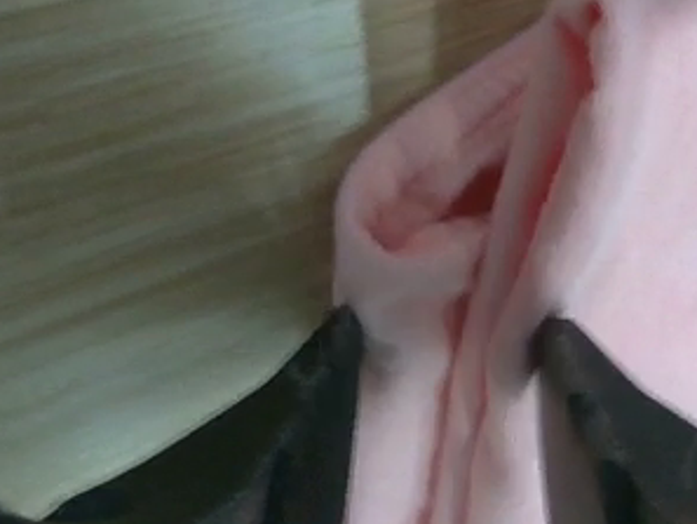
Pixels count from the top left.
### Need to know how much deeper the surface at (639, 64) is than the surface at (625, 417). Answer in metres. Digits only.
0.034

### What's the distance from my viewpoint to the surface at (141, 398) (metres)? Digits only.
0.145

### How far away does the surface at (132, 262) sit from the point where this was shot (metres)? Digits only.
0.132

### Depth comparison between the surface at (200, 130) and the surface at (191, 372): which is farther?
surface at (191, 372)

